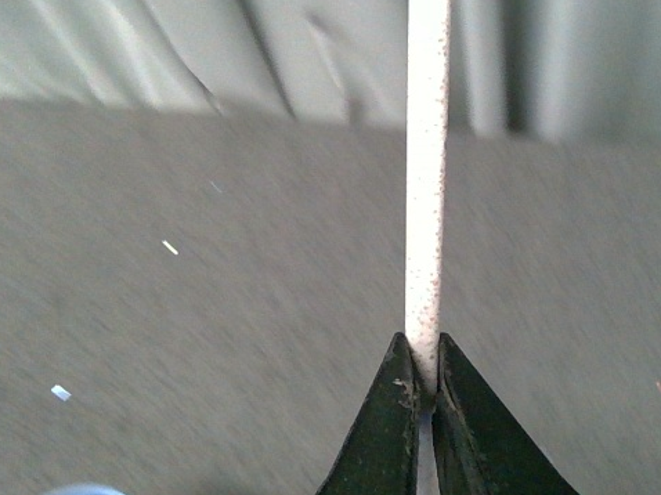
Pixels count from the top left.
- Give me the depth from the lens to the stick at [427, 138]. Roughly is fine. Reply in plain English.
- Along the camera's viewing axis, the stick at [427, 138] is 3 in out.
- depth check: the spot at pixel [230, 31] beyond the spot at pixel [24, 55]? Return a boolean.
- False
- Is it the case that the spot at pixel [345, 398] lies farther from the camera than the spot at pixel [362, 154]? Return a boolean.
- False
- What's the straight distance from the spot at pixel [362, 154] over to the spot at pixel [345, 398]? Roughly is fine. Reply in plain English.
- The 3D distance between the spot at pixel [362, 154] and the spot at pixel [345, 398] comes to 8 in.
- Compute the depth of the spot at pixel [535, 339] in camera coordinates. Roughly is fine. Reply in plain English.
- The range from the camera to the spot at pixel [535, 339] is 12 in.
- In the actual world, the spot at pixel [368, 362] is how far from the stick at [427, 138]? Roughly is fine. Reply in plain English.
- The actual distance between the spot at pixel [368, 362] and the stick at [427, 138] is close to 10 in.
